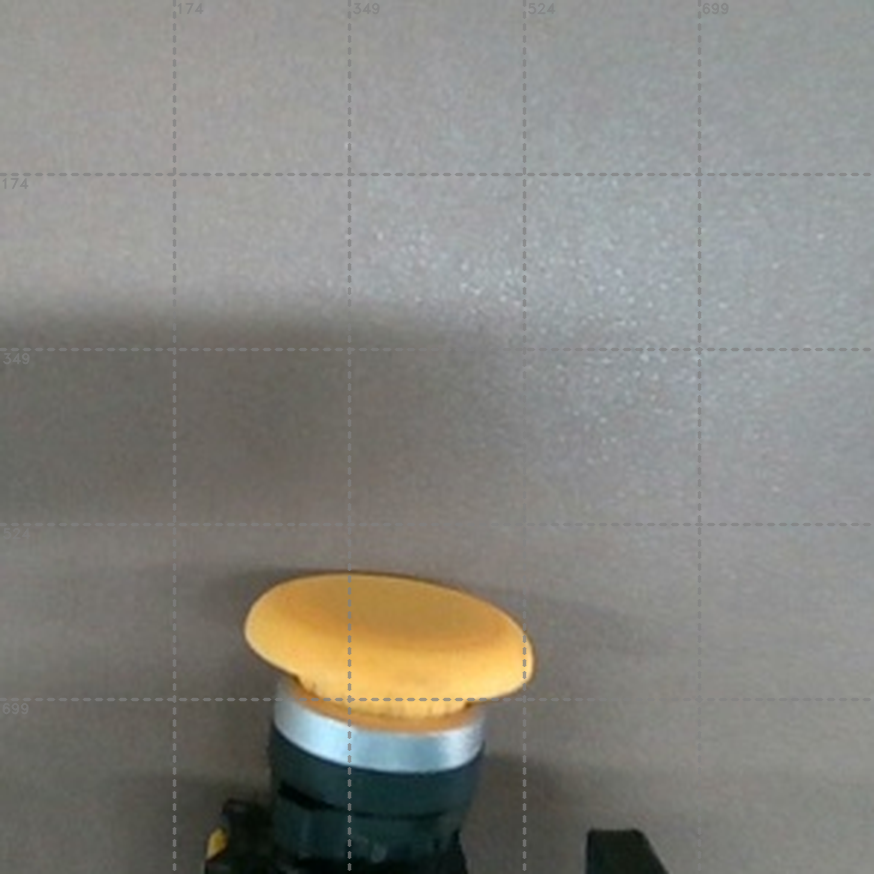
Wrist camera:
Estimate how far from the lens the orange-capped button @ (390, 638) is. 15.7 cm.
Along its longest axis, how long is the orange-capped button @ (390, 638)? 3.9 cm.
